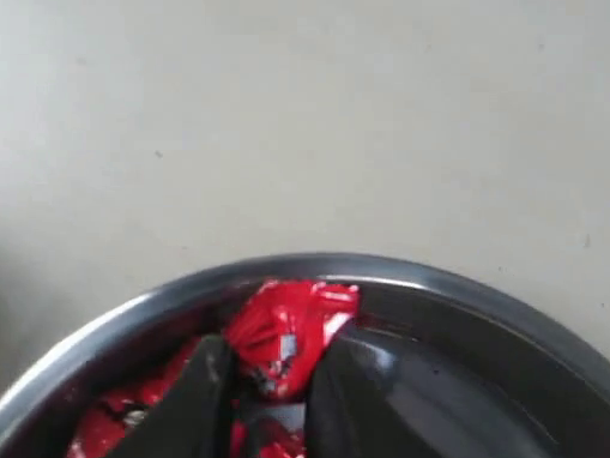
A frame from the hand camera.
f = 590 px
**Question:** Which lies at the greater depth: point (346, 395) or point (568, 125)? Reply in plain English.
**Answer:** It's point (568, 125).

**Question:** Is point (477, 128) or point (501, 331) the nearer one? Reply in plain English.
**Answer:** Point (501, 331) is closer to the camera.

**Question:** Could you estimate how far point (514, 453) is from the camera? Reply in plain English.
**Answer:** Looks like 19.3 cm.

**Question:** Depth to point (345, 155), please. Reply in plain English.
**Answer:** Roughly 20.2 cm.

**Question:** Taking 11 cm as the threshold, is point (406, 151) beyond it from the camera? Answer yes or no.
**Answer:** Yes

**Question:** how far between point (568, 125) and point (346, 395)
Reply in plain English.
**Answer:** It's about 15.6 cm.

